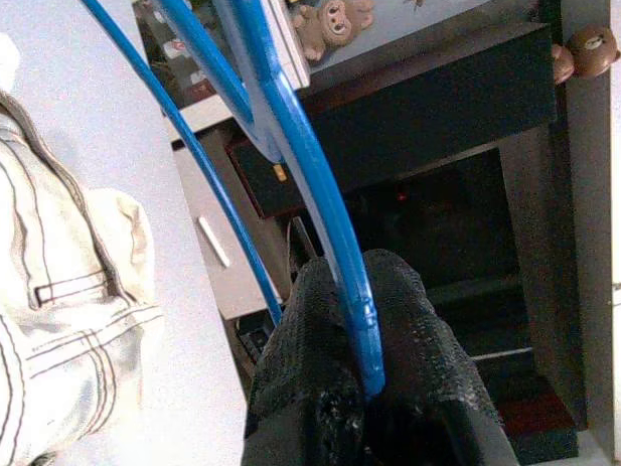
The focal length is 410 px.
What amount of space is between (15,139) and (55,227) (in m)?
0.049

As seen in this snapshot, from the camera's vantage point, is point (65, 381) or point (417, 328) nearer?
point (417, 328)

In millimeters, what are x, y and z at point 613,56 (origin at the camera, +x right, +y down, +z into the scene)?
(773, -449, 1025)

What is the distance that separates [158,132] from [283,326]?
0.547 m

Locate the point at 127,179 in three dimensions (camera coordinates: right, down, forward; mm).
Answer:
(-202, -59, 447)

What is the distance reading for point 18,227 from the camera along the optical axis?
0.585 feet

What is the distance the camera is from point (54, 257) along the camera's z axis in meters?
0.192

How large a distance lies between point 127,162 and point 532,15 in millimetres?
1302

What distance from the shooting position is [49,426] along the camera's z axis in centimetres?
15.2

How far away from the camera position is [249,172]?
1.143 m

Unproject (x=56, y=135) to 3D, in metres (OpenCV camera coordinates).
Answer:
(-0.226, -0.087, 0.361)

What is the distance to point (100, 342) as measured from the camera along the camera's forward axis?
191 mm

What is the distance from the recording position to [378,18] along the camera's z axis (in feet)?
4.055

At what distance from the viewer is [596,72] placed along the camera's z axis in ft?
3.428

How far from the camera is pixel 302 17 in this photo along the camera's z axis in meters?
1.163

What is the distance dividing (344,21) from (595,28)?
0.647 m

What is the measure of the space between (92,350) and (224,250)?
106.1 cm

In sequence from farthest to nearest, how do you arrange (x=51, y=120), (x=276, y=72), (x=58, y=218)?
(x=51, y=120) > (x=58, y=218) > (x=276, y=72)

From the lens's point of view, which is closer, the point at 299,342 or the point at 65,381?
the point at 299,342

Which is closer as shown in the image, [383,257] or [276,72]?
[276,72]

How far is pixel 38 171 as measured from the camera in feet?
0.652

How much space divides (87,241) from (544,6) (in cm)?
146.0

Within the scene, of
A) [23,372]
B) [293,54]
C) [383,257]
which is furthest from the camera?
[293,54]
